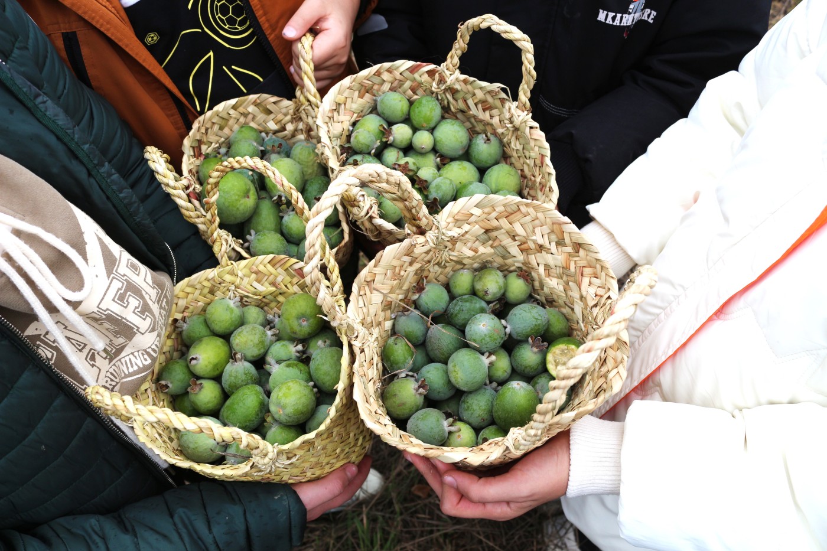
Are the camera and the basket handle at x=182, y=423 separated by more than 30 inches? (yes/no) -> No.
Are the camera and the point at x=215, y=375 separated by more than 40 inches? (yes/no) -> No.
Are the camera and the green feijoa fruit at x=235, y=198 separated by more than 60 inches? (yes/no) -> No.
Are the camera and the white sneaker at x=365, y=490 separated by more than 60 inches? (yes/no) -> No.
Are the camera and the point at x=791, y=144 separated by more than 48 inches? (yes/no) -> No.
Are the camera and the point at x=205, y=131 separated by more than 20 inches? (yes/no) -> Yes.
